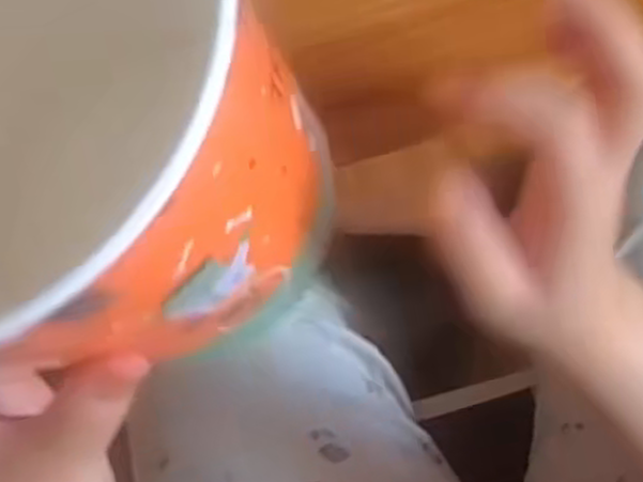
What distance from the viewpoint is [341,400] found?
60.7cm

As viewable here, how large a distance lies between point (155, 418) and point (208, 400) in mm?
42

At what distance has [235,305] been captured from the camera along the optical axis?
0.288m

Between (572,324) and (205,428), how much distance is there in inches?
13.29

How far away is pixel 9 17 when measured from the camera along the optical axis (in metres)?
0.306

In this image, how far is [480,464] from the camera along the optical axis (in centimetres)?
65.8

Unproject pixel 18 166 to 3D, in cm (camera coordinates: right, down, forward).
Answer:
(-9.3, -2.3, 31.2)

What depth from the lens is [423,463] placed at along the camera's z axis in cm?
59.6

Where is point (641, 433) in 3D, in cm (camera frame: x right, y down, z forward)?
(14.6, 9.0, 35.5)

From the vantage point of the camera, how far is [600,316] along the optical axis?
318 millimetres

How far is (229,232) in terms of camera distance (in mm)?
250

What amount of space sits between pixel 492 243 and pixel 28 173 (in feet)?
0.509

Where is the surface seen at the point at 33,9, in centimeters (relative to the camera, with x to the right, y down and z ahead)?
(-8.7, -7.4, 30.8)

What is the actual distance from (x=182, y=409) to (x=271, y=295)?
0.313 meters

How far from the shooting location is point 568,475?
1.851ft

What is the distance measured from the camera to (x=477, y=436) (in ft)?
2.201
